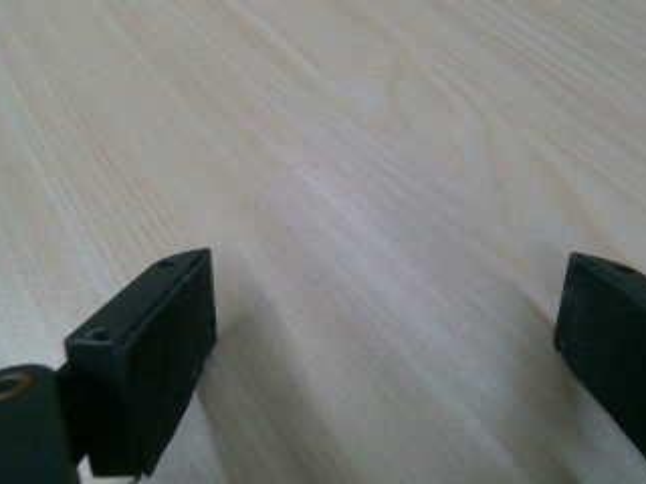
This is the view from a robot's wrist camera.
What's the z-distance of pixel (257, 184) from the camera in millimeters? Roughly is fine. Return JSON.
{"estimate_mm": 125}
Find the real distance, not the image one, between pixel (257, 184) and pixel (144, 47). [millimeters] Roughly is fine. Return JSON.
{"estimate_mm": 74}
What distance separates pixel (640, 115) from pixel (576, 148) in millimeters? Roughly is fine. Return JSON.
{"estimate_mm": 27}
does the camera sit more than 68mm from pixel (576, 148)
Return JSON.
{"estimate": true}
